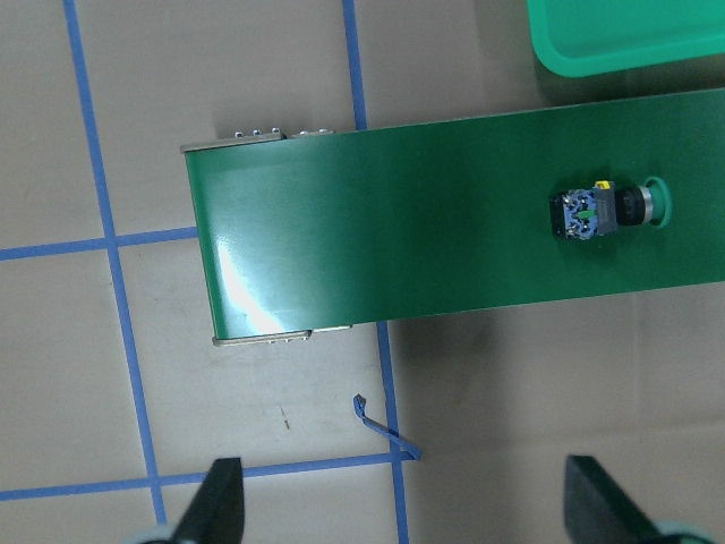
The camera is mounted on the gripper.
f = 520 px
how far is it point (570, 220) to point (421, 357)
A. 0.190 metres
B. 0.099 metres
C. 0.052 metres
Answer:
A
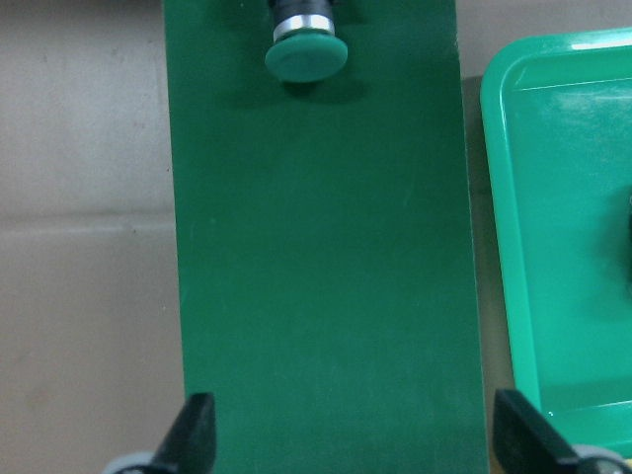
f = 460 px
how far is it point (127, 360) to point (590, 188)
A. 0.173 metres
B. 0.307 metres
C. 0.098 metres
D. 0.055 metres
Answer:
B
